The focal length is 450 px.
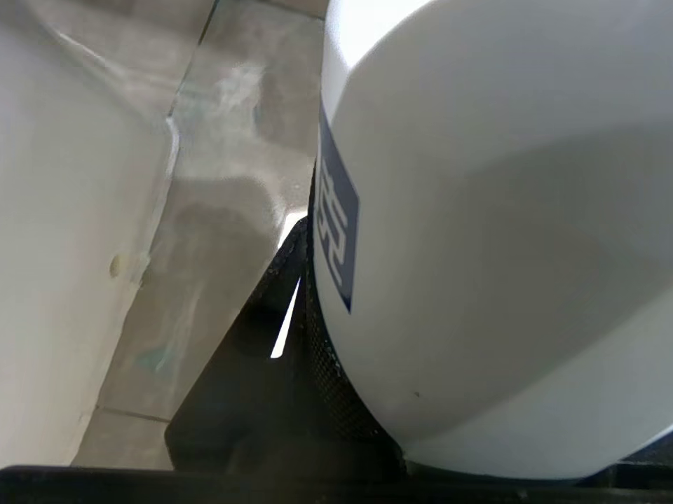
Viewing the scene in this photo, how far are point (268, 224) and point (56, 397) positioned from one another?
0.639ft

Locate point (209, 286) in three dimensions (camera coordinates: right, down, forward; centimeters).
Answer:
(-10.1, 2.8, 37.4)

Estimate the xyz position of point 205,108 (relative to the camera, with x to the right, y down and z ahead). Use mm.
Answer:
(-121, -135, 434)

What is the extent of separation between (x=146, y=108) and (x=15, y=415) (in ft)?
0.902

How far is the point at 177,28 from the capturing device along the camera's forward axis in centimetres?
45.0

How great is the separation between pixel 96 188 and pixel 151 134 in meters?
0.087

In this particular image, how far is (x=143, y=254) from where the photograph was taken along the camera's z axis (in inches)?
15.02

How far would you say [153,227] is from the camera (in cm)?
39.3

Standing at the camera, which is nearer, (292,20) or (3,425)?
(3,425)

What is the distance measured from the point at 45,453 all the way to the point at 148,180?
0.207 m

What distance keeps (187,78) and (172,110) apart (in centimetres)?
3.7

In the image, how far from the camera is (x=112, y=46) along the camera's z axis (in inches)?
17.19

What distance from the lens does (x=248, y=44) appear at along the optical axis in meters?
0.454

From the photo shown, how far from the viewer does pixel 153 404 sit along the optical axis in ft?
1.078

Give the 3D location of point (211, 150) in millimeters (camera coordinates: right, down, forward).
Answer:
(-113, -92, 423)

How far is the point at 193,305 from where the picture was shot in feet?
1.185

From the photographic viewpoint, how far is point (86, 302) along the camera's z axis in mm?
312

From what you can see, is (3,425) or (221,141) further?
(221,141)

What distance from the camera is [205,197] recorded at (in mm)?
408

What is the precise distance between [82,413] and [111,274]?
0.095 m
